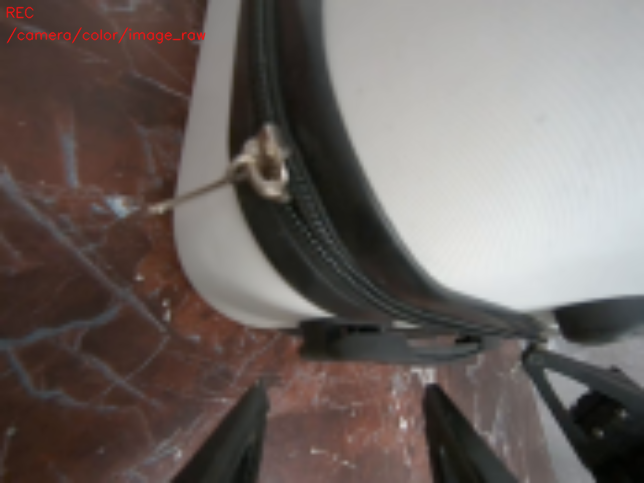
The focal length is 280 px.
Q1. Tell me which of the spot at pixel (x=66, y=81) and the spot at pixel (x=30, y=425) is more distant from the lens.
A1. The spot at pixel (x=66, y=81).

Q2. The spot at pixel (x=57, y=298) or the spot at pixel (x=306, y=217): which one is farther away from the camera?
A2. The spot at pixel (x=57, y=298).

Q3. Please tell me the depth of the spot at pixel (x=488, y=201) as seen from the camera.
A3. 5.6 cm.

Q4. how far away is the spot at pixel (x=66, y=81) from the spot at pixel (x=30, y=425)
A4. 13.4 cm.

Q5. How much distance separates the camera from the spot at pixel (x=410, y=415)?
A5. 24.9 cm.

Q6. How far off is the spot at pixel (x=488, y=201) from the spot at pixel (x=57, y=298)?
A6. 15.2 cm.

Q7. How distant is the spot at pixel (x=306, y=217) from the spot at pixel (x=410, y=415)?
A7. 25.2 cm.

